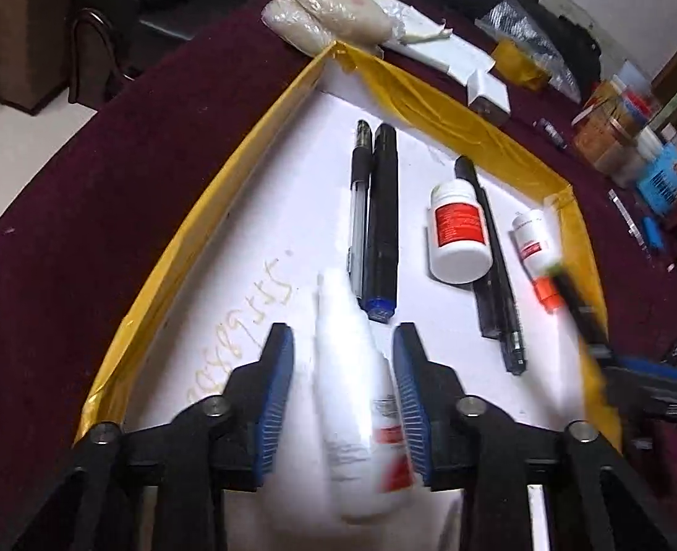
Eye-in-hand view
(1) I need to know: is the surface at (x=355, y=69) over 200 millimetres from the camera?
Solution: Yes.
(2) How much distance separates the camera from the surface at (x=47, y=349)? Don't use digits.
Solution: One hundred eleven millimetres.
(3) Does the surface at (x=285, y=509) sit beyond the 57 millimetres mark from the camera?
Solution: Yes.
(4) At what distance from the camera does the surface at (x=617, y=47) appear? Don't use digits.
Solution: One thousand two hundred sixty-eight millimetres.
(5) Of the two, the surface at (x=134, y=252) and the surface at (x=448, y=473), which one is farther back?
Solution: The surface at (x=134, y=252).
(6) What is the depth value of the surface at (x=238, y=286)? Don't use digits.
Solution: One hundred sixty-one millimetres.
